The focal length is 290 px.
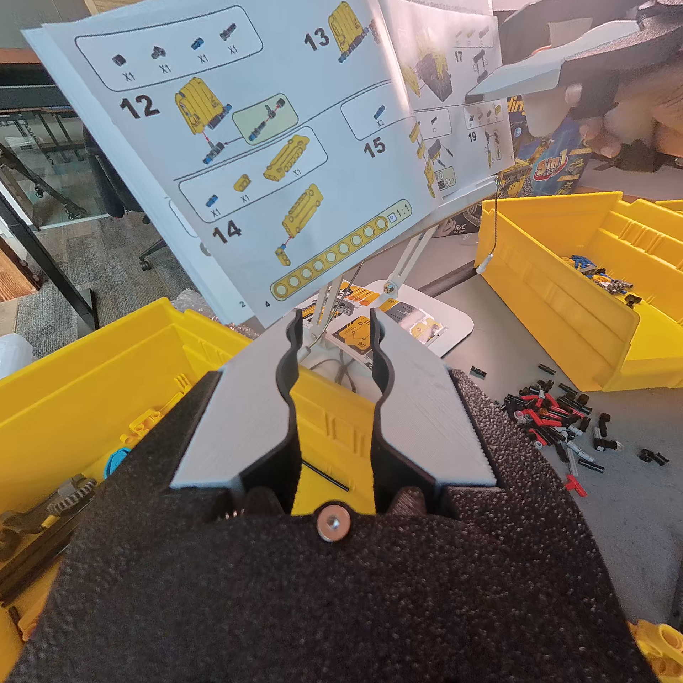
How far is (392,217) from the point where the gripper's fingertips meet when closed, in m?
0.067

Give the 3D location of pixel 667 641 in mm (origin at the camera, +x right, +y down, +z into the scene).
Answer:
(128, 118, 112)

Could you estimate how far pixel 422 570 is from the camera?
4.6 cm

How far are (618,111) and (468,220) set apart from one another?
1.129 ft

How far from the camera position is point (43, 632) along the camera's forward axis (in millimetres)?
42

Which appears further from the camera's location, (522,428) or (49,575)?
(522,428)

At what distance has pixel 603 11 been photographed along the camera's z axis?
22.3 cm

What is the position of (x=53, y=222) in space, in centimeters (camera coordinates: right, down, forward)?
(-266.2, -110.4, 265.2)

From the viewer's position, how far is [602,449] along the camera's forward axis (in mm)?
243

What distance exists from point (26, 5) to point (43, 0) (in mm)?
114

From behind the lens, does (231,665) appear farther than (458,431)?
No

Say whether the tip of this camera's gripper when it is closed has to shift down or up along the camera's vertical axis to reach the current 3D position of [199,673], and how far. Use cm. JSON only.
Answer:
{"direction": "down", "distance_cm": 5.7}

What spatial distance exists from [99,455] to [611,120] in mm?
512

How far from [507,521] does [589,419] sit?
0.939 feet

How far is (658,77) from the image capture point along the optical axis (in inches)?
7.69

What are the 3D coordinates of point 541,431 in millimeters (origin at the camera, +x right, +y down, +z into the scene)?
(180, 81, 258)

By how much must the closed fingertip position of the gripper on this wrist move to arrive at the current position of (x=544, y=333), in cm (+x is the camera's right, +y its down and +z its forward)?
(23.5, 0.5, 17.9)

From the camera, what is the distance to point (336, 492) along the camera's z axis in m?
0.229

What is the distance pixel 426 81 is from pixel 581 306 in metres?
0.237

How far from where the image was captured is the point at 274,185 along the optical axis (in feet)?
0.450

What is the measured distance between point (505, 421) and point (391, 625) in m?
0.055

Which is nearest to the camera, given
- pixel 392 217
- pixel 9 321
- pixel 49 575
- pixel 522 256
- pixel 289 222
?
pixel 289 222

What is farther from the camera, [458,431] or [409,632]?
[458,431]

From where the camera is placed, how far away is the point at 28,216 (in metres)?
2.540

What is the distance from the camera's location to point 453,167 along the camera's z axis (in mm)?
238

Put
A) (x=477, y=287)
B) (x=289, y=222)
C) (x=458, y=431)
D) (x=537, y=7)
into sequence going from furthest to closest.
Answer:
1. (x=477, y=287)
2. (x=537, y=7)
3. (x=289, y=222)
4. (x=458, y=431)

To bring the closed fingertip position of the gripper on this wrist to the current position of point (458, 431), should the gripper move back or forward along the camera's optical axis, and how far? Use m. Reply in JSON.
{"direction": "back", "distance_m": 0.078}
